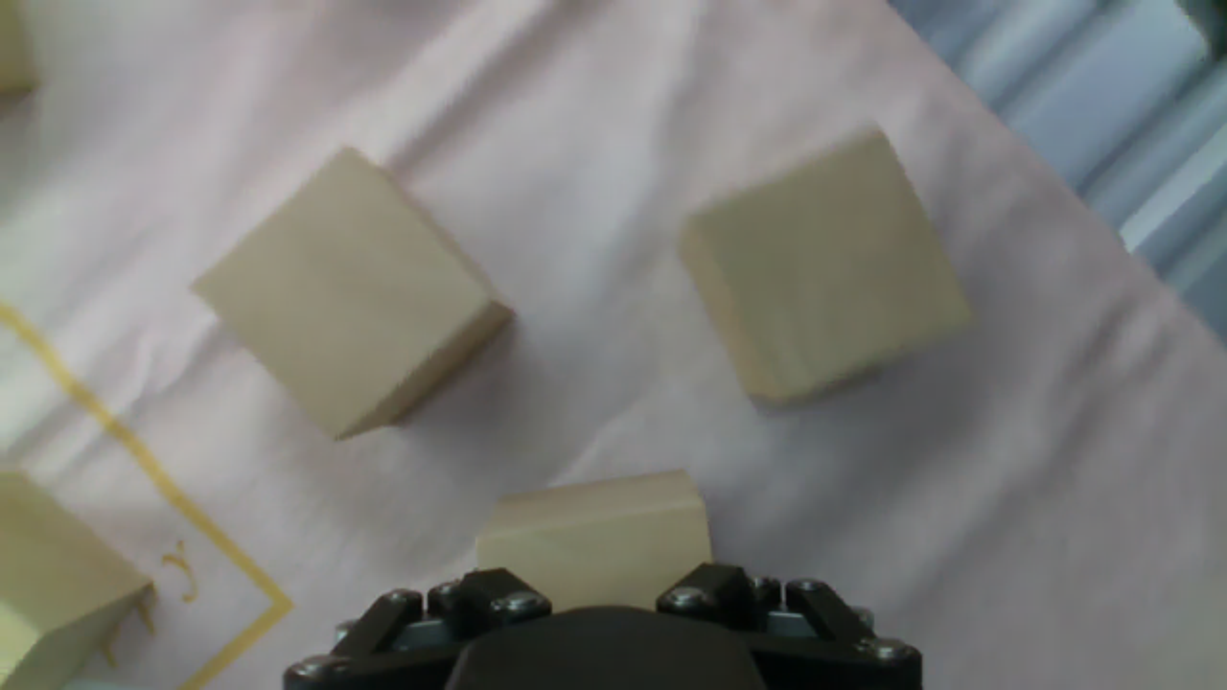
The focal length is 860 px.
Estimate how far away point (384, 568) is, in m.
0.295
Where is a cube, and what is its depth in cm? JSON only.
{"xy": [815, 259], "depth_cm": 24.0}
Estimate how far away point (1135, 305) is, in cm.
30.0
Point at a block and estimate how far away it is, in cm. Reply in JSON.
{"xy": [351, 296], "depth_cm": 23.8}
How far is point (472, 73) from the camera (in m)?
0.298
